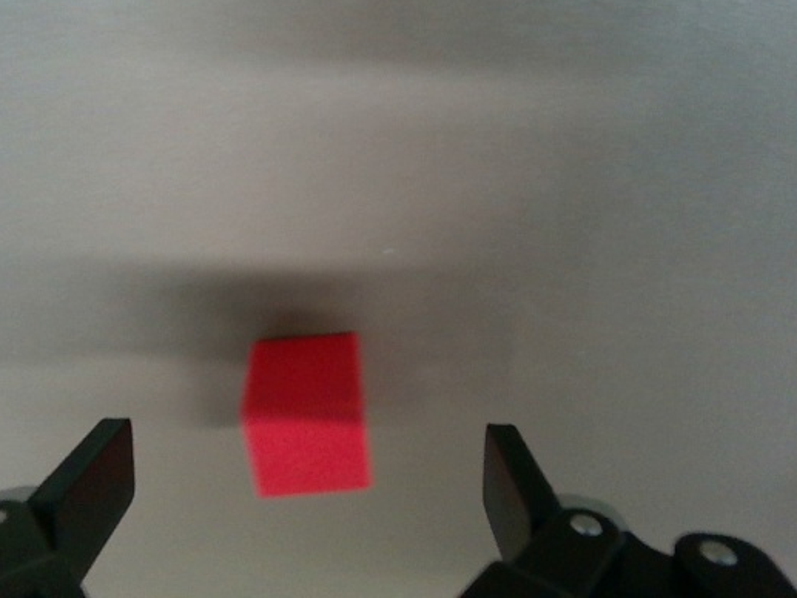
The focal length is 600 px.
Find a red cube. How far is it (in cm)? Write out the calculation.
Pixel: (306, 413)
Endpoints: (296, 336), (310, 493)
Apparent size = √((310 - 296)² + (493 - 336)²) = 158 px
True size ≈ 4.7 cm
Depth = focal length · true size / apparent size = 600 · 4.7 / 158 = 17.8 cm
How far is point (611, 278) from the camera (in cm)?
18.5
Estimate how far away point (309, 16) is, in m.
0.152
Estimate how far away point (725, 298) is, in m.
0.189
